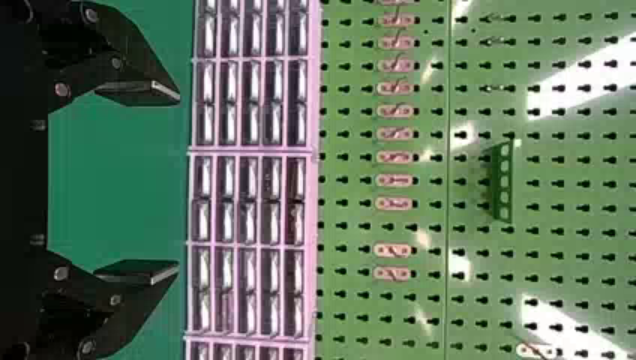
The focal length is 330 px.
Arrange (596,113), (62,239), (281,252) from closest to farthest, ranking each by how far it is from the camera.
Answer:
(62,239) → (281,252) → (596,113)

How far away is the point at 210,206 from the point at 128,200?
0.152m

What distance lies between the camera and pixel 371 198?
2.305 ft

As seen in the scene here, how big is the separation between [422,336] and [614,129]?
0.584 m

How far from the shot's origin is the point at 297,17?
57.1cm

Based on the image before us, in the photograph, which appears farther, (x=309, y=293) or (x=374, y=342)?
(x=374, y=342)

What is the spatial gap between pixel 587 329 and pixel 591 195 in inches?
10.84

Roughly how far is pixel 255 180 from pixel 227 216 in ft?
0.269

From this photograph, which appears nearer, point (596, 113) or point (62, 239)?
point (62, 239)

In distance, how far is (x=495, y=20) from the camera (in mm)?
685

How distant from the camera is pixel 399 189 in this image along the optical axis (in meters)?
0.698

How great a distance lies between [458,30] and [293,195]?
1.664 feet

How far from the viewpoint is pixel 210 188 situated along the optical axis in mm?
576

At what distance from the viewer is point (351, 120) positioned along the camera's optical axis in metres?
0.711

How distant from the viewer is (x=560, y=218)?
0.665 metres

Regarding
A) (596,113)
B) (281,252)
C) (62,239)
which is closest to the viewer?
(62,239)

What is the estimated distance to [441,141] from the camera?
691 mm

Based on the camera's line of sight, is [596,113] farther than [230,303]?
Yes

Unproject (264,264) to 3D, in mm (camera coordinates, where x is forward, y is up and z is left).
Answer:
(573, -145, 97)

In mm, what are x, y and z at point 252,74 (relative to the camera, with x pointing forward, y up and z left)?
(576, 194, 119)

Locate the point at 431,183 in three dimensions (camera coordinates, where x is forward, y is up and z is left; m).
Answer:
(0.692, -0.002, -0.238)

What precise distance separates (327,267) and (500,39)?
0.613 meters

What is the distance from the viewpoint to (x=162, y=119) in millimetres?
515
